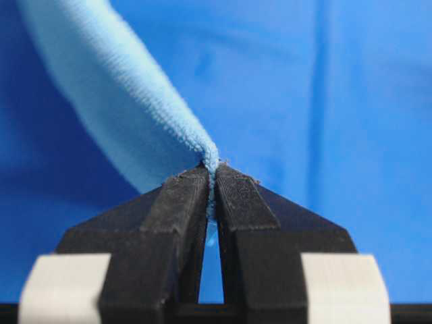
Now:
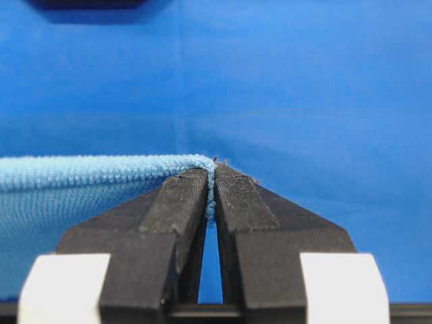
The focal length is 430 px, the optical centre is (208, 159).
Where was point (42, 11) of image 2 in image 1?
out of view
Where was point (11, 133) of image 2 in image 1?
out of view
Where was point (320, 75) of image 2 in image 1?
out of view
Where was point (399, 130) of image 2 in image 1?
out of view
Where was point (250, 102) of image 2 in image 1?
out of view
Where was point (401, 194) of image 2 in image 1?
out of view
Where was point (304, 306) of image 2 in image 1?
on the gripper
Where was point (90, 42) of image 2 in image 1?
out of view
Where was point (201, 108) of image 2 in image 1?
out of view
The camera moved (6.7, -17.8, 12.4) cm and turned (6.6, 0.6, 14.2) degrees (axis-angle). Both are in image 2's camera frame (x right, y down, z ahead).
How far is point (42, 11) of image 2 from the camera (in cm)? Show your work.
Match in image 1: out of view, so can't triangulate
Depth by eye ~ 36.2 cm
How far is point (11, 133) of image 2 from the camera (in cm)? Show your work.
Match in image 1: out of view, so can't triangulate
Depth by eye ~ 31.2 cm
